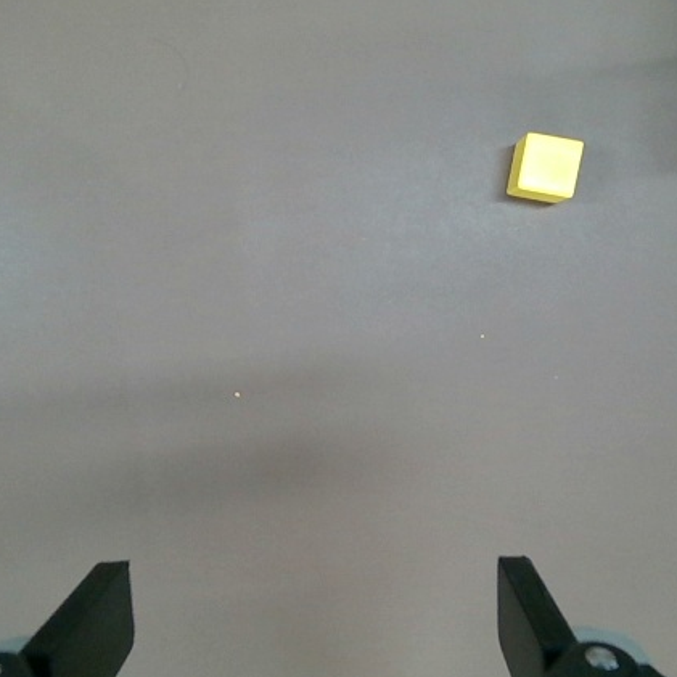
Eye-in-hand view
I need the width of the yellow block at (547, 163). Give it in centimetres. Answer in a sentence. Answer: It's about 5.5 centimeters across.
